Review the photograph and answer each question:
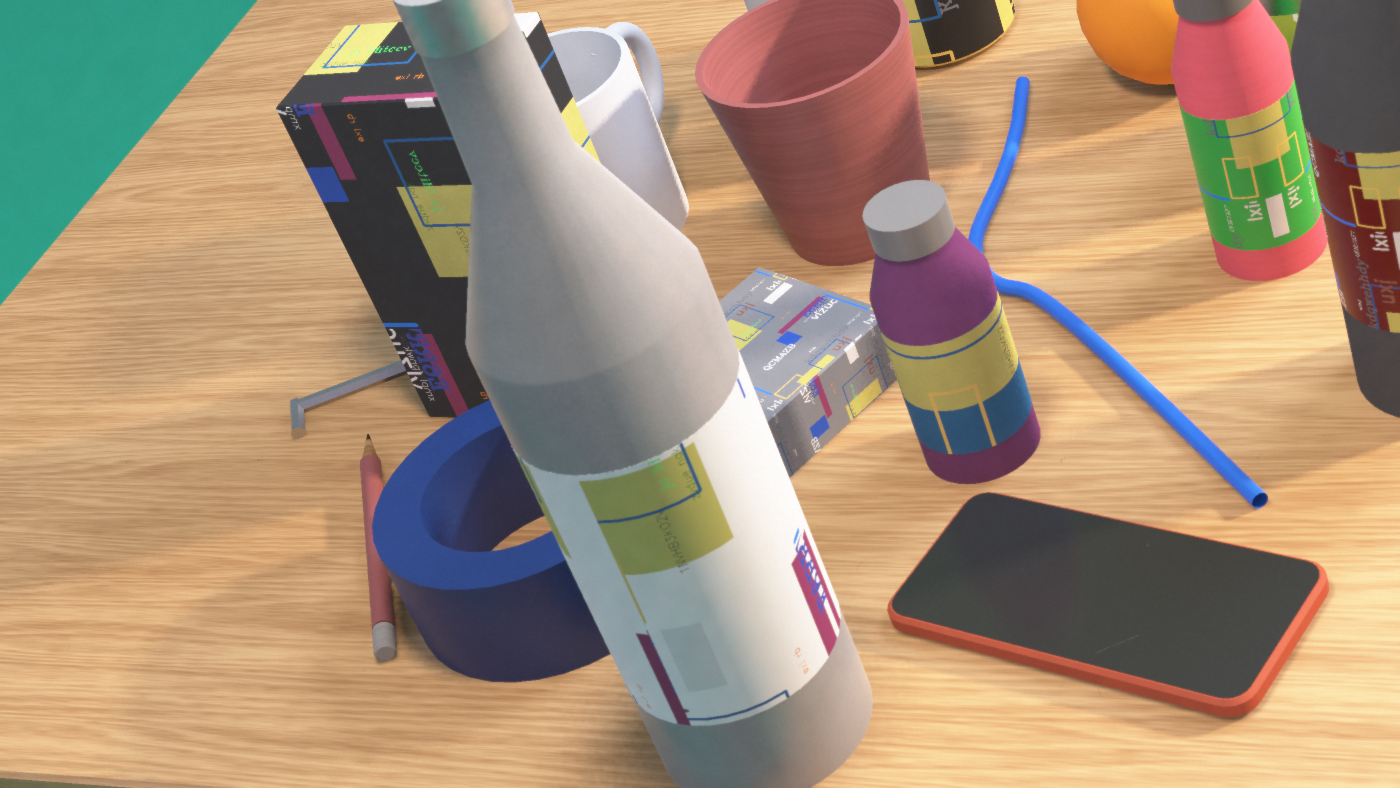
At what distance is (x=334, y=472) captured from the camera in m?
1.055

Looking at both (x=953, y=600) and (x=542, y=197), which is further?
(x=953, y=600)

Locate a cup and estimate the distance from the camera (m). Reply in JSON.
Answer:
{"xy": [825, 130], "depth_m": 0.998}

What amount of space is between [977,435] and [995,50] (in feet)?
1.002

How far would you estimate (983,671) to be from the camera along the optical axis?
839 millimetres

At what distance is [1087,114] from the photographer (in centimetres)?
108.3

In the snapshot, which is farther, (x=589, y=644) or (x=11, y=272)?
(x=11, y=272)

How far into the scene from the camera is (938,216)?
0.859 meters

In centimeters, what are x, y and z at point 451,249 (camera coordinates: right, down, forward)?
(-9.9, -5.7, 98.6)

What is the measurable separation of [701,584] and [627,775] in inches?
4.64

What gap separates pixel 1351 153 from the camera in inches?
31.64

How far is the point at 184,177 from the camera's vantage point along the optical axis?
1.313m

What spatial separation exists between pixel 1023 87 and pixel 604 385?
44.4 cm

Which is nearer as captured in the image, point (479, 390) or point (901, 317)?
point (901, 317)

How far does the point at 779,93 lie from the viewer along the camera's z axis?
1.073m

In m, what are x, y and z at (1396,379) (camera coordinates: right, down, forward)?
(0.241, -0.005, 0.859)

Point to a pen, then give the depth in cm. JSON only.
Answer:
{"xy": [374, 565], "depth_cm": 98.0}

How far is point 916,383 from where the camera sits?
893 millimetres

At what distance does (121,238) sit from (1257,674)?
27.82 inches
